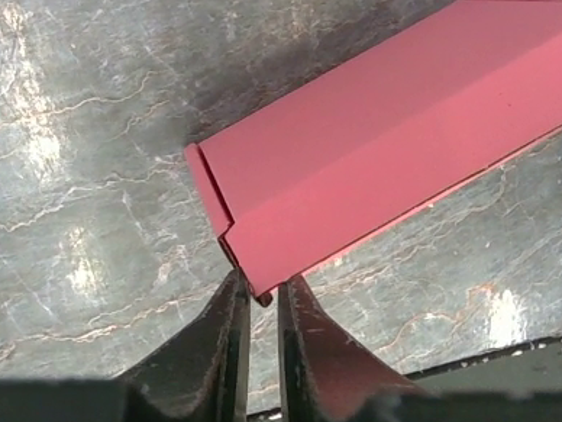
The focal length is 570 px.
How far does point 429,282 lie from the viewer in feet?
0.883

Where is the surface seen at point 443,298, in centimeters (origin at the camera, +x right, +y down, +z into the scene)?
(7.8, 4.2, 27.4)

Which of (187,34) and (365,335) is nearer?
(187,34)

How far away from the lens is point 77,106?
205 millimetres

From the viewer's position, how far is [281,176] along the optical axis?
0.531ft

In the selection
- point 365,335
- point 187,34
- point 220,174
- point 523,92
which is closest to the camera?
point 523,92

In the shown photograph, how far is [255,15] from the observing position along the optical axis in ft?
0.680

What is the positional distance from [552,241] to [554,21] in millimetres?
145

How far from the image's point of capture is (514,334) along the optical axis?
0.294m

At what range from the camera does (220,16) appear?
0.672 feet

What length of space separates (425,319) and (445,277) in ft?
0.077

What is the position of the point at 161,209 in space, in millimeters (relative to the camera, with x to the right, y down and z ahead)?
(-48, -1, 226)

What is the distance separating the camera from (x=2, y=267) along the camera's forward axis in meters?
0.220

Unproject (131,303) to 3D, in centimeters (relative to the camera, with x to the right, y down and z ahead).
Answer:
(-6.3, 3.9, 23.8)

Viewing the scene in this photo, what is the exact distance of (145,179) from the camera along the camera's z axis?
220 mm

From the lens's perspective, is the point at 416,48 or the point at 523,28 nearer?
the point at 523,28

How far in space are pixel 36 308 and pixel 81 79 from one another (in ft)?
0.314

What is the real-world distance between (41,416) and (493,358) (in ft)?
0.978

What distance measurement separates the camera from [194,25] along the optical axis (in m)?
0.204

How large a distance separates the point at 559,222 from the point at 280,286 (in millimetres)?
189

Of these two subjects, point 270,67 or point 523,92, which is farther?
point 270,67

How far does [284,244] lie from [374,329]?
0.458 ft

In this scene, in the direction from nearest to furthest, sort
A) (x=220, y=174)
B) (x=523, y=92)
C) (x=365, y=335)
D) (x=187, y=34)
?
(x=523, y=92)
(x=220, y=174)
(x=187, y=34)
(x=365, y=335)
